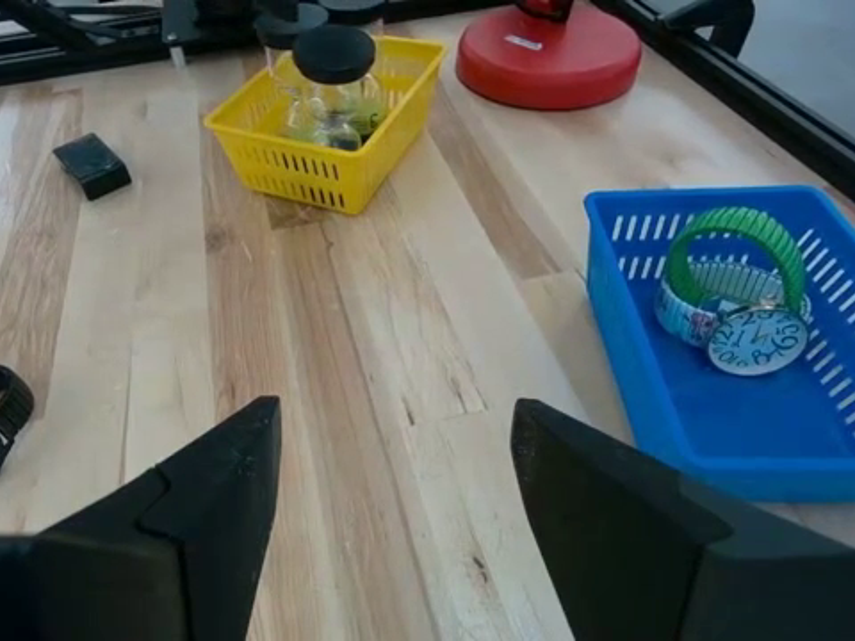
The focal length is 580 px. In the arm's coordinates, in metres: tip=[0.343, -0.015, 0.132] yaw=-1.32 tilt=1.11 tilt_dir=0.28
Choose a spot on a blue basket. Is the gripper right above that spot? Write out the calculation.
Blue basket: pixel (795, 435)
Where the gripper would land: (399, 640)
Error right in the picture ≈ 0.180 m
Error up in the picture ≈ 0.077 m
Picture right, in the arm's axes = (cos(yaw), sin(yaw)) = (cos(-1.32), sin(-1.32)) = (0.248, -0.969)
Picture up, in the arm's axes = (-sin(yaw), cos(yaw)) = (0.969, 0.248)
Move = error right * picture right + error up * picture up = 0.180 * (0.248, -0.969) + 0.077 * (0.969, 0.248) = (0.119, -0.155) m
Target = tip + move = (0.343, -0.015) + (0.119, -0.155) = (0.462, -0.170) m
Length of the move = sqrt(0.119^2 + (-0.155)^2) = 0.195 m
Lined up (within 0.02 m)? 0.195 >= 0.02, so no
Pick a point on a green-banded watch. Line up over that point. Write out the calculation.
Green-banded watch: pixel (731, 305)
Where the gripper would land: (399, 640)
Error right in the picture ≈ 0.168 m
Error up in the picture ≈ 0.135 m
Picture right, in the arm's axes = (cos(yaw), sin(yaw)) = (cos(-1.32), sin(-1.32)) = (0.248, -0.969)
Picture up, in the arm's axes = (-sin(yaw), cos(yaw)) = (0.969, 0.248)
Move = error right * picture right + error up * picture up = 0.168 * (0.248, -0.969) + 0.135 * (0.969, 0.248) = (0.172, -0.129) m
Target = tip + move = (0.343, -0.015) + (0.172, -0.129) = (0.515, -0.144) m
Length of the move = sqrt(0.172^2 + (-0.129)^2) = 0.215 m
Lined up before moving (within 0.02 m)? 0.215 >= 0.02, so no
